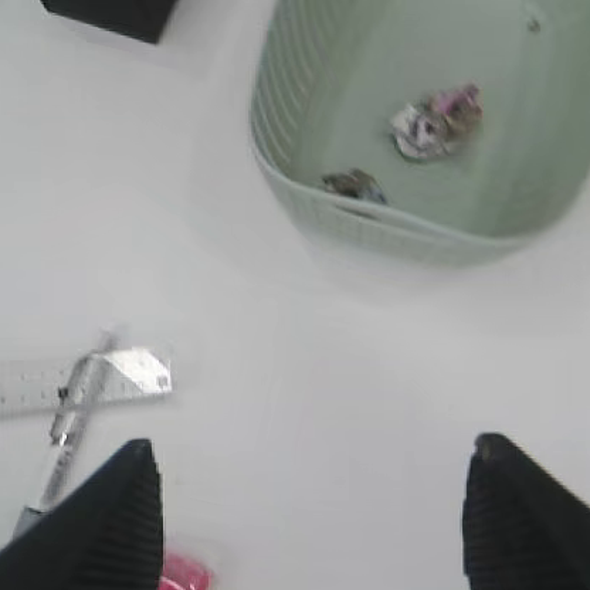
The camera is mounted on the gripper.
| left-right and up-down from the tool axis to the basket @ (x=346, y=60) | right by 2.8 centimeters, then up by 3.8 centimeters |
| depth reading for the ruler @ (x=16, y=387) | 35.6 centimeters |
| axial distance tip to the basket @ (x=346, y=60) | 32.5 centimeters |
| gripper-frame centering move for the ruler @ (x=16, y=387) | left by 14.5 centimeters, then down by 11.0 centimeters |
